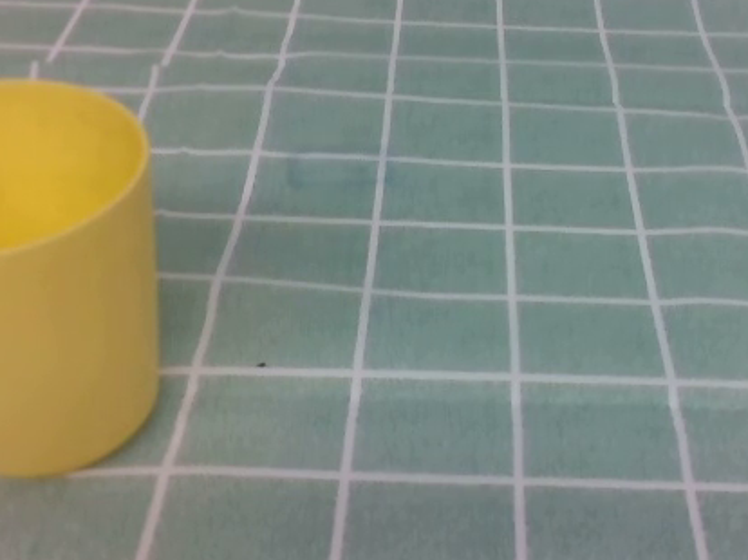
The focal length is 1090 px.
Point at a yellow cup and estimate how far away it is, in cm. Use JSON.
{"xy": [38, 279], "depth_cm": 24.7}
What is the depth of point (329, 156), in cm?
43.0
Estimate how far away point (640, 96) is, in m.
0.484
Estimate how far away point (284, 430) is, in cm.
31.8
